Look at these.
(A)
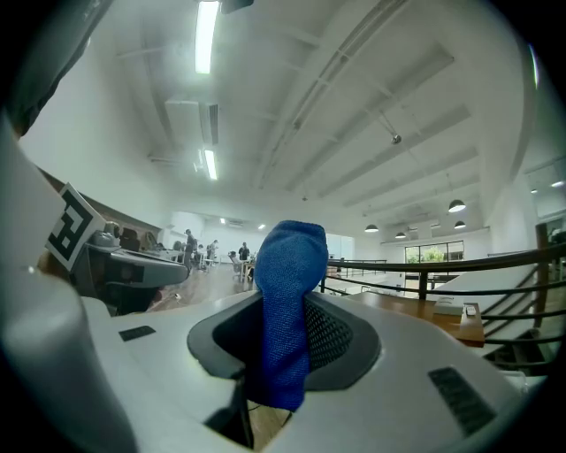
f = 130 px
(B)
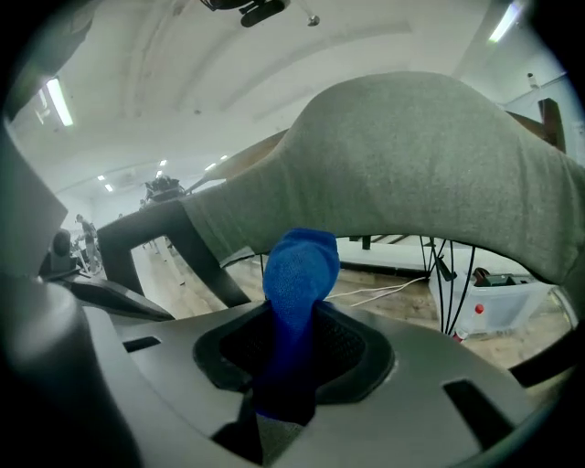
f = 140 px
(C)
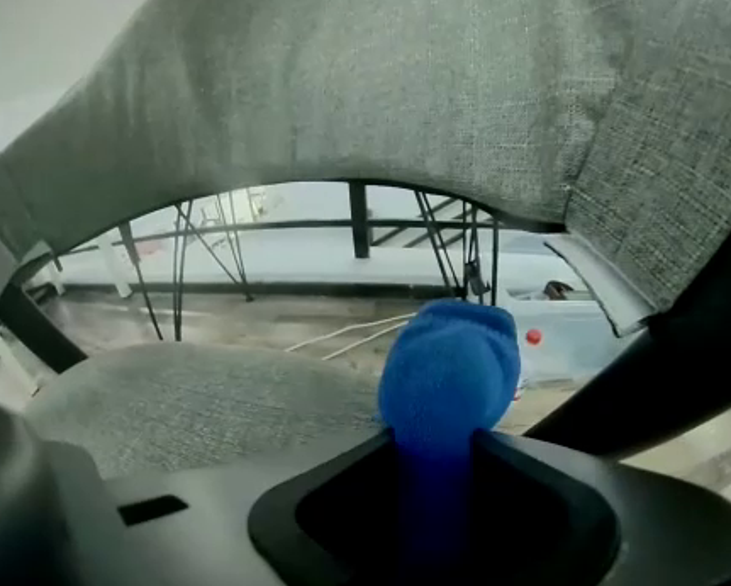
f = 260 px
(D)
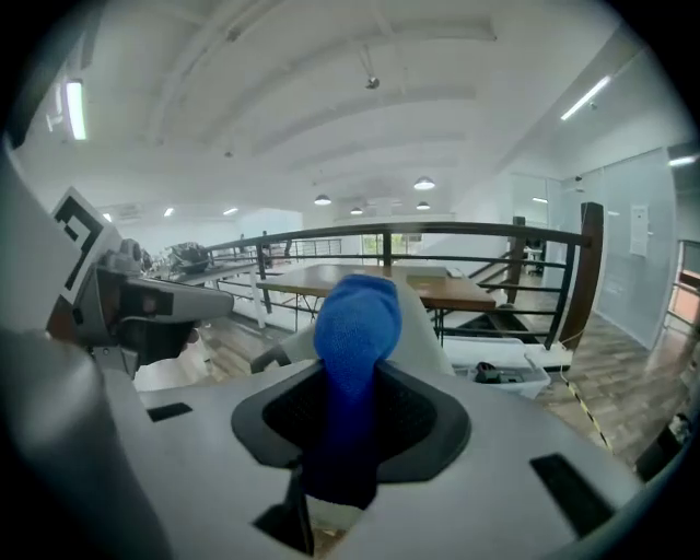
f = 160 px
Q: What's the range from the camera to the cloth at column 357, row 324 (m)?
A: 0.11
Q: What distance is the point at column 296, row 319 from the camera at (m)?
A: 1.70
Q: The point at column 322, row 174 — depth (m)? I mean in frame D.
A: 4.79
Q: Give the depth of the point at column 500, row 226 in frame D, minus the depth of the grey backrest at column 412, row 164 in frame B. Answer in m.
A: 0.67
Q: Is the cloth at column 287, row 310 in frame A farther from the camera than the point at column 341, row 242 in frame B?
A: No.
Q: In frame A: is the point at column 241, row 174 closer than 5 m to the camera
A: Yes.
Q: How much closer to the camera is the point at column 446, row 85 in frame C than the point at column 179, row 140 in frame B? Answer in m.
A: 2.55
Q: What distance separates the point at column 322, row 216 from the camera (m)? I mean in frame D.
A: 6.28
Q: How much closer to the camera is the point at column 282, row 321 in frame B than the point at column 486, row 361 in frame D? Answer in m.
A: 0.81
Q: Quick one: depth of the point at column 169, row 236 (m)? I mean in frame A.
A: 3.58
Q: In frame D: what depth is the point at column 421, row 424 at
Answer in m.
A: 0.06
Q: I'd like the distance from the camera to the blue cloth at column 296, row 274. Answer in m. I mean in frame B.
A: 0.10
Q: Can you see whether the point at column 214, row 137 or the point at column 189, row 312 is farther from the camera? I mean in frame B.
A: point at column 214, row 137
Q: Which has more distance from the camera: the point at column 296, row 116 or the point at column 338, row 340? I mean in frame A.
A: point at column 296, row 116
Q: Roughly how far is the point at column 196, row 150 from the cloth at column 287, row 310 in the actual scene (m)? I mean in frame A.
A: 3.56
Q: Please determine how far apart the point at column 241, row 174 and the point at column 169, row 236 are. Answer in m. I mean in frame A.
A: 3.11
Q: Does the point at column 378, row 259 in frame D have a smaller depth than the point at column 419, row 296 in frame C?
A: No.
